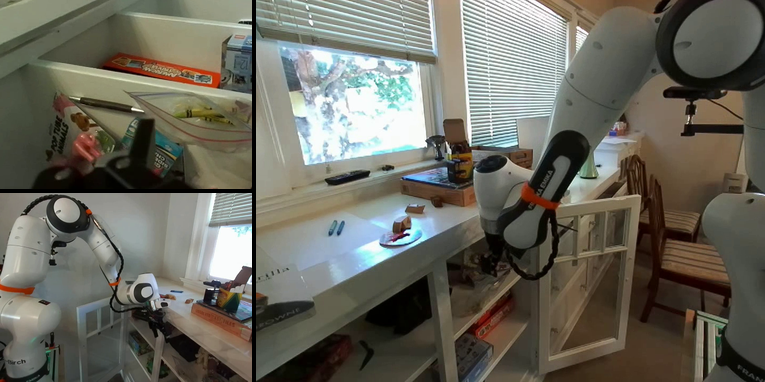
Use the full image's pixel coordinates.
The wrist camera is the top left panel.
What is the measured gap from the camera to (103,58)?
813 mm

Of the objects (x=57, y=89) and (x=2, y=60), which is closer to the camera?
(x=2, y=60)

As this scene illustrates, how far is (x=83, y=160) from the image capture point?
0.582m

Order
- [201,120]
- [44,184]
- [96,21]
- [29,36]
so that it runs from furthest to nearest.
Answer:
[96,21] > [29,36] > [201,120] > [44,184]

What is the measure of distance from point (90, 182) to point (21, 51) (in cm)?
47.5

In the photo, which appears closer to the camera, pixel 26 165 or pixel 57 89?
pixel 57 89

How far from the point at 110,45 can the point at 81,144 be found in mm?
344

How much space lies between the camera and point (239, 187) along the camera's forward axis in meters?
0.491

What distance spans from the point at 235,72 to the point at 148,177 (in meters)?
0.586

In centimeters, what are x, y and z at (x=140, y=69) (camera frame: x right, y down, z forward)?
(3.5, -5.7, 76.9)

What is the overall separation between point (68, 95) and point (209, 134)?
9.65 inches

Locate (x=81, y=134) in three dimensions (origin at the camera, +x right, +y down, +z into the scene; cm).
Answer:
(-6.9, 6.3, 55.3)

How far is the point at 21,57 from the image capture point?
561 mm

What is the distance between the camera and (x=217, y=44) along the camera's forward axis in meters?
0.706

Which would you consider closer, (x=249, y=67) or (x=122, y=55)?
(x=249, y=67)

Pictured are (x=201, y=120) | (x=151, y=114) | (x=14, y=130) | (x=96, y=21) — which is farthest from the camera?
(x=96, y=21)

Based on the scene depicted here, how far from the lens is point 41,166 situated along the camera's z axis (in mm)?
689

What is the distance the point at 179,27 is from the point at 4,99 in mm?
382

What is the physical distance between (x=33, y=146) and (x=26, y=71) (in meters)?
0.154

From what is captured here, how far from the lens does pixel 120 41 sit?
82.9 centimetres

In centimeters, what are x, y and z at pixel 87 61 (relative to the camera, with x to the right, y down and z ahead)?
(-8.1, -7.3, 75.5)

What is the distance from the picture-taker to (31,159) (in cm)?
66.1

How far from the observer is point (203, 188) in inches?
20.83
